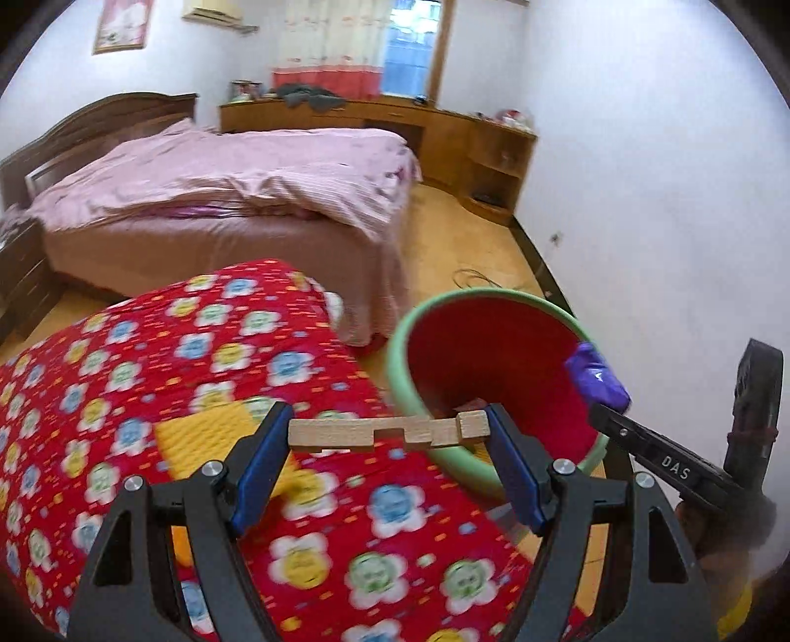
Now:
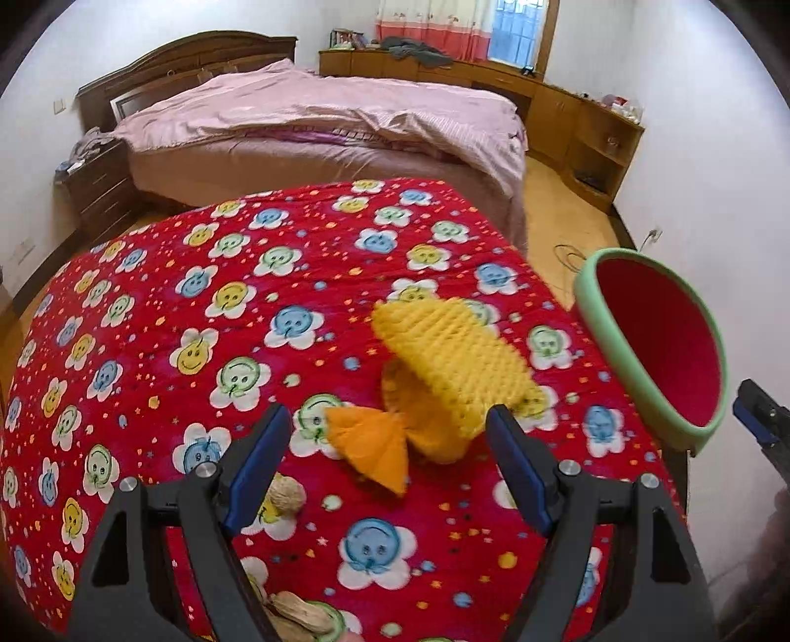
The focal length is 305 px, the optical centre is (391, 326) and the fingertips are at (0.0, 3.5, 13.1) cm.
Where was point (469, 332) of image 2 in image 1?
[237, 435]
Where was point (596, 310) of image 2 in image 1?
[397, 378]
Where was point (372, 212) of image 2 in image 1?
[198, 313]
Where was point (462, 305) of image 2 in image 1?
[243, 406]
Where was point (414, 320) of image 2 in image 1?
[184, 433]
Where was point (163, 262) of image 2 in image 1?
[53, 380]
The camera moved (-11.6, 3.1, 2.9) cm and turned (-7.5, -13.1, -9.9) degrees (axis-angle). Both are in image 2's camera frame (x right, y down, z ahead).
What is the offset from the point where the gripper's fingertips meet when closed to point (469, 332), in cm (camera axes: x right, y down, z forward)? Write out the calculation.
Match in image 1: (237, 435)
Lens distortion: too large to triangulate
Estimated depth ≈ 16.6 cm
Right of the camera = (x - centre x) × depth / focal length = (469 - 391) × 16.6 / 305 = 4.2 cm
Down from the camera = (y - centre y) × depth / focal length = (332 - 326) × 16.6 / 305 = 0.3 cm
From the fingertips = (right, down, depth) - fingertips = (4.2, 0.3, 16.6) - (0.0, 3.5, 13.1) = (4.2, -3.2, 3.5) cm
Would closing now pinch that exact spot? no
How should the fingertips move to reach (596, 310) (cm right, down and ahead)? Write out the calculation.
Match in image 1: (397, 378)
Lens distortion: too large to triangulate
Estimated depth ≈ 21.1 cm
Right of the camera ≈ 17.0 cm
Down from the camera ≈ -1.4 cm
From the fingertips = (right, down, depth) - fingertips = (17.0, -1.4, 21.1) - (0.0, 3.5, 13.1) = (17.0, -4.9, 8.0) cm
Would closing now pinch that exact spot? no
